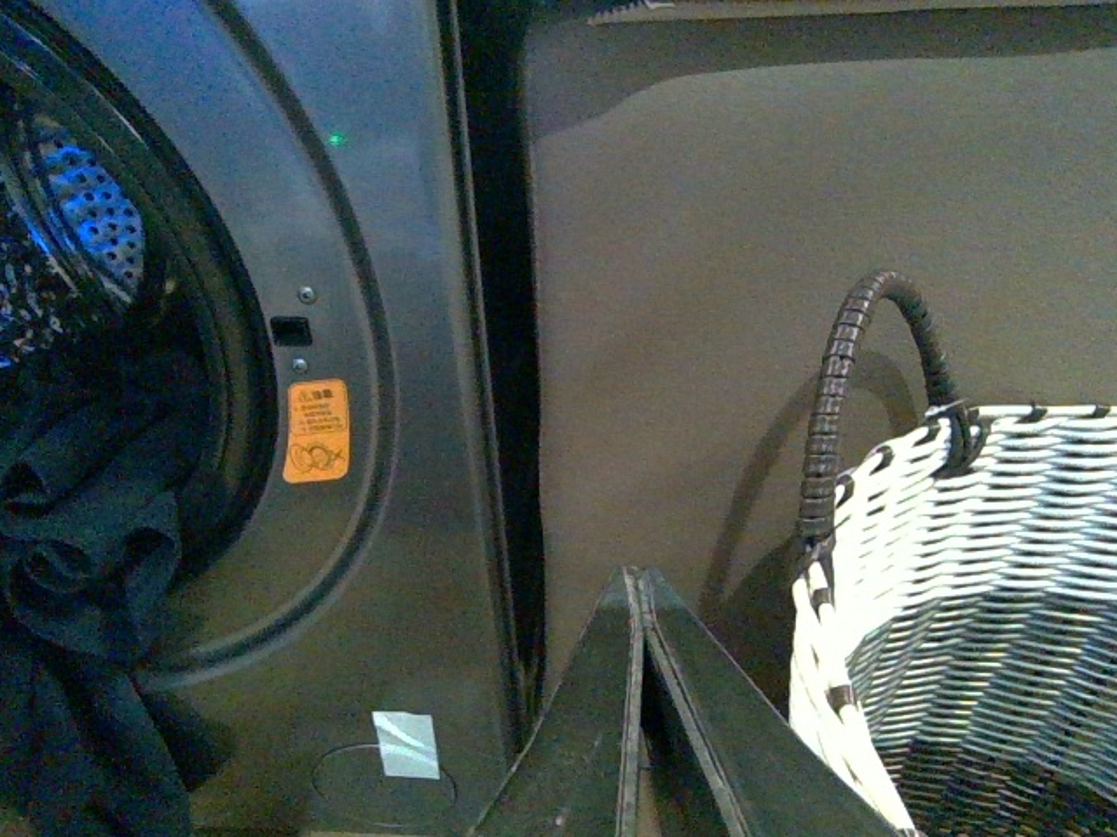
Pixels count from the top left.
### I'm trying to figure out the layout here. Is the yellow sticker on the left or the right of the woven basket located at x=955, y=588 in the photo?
left

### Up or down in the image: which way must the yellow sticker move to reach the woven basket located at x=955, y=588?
down

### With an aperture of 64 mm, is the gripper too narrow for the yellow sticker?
no

